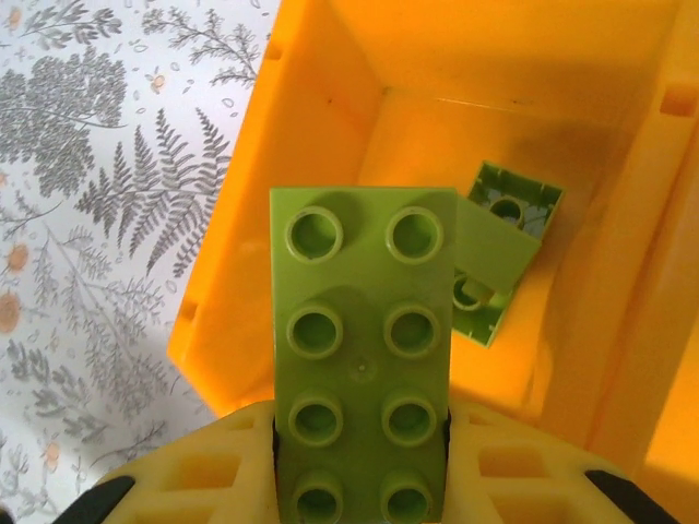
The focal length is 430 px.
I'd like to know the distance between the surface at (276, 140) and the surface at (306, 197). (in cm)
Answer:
Around 7.5 centimeters, point to point.
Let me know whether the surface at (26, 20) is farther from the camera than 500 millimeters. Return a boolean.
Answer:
false
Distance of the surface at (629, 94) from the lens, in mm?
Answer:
It's roughly 140 millimeters from the lens.
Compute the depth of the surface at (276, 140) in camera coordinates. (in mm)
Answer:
I'd estimate 141 millimeters.
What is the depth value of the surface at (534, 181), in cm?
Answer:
That's 15.3 centimeters.
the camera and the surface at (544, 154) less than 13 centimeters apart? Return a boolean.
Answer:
false
